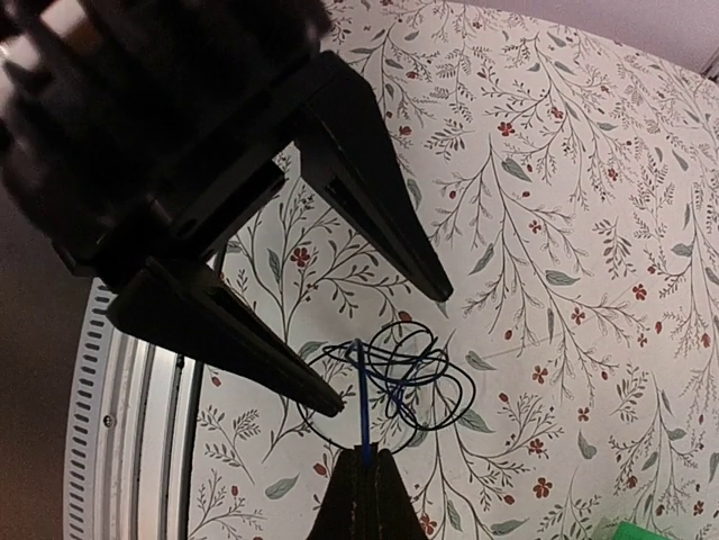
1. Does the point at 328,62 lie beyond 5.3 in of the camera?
no
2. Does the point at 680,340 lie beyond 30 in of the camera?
no
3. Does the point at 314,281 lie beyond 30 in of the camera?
no
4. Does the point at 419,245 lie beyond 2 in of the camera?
yes
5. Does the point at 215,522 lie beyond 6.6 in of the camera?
yes
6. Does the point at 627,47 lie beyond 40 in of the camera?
no
